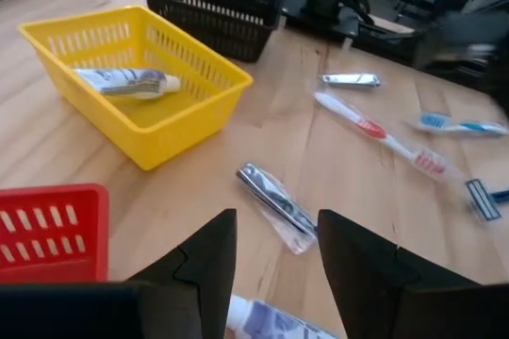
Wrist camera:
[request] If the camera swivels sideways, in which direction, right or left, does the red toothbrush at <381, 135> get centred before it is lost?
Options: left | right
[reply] right
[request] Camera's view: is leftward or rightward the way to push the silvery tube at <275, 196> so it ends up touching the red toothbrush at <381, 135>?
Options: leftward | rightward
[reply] rightward
